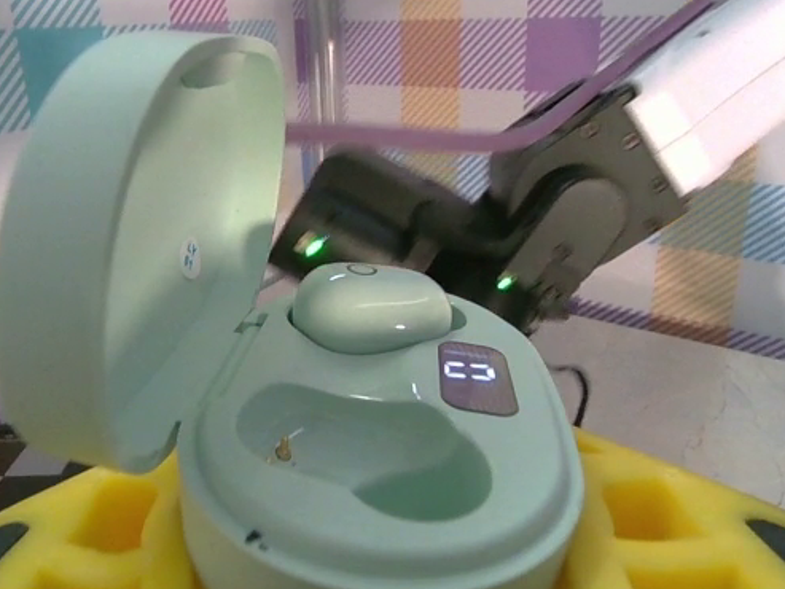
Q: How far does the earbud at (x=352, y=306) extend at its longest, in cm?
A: 2.0 cm end to end.
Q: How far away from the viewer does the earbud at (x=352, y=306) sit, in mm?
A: That's 76 mm.
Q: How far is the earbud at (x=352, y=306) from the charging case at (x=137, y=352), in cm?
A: My estimate is 2.5 cm.
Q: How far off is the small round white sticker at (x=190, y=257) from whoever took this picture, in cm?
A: Approximately 8.2 cm.
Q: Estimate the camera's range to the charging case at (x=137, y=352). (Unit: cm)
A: It's 6.7 cm away.
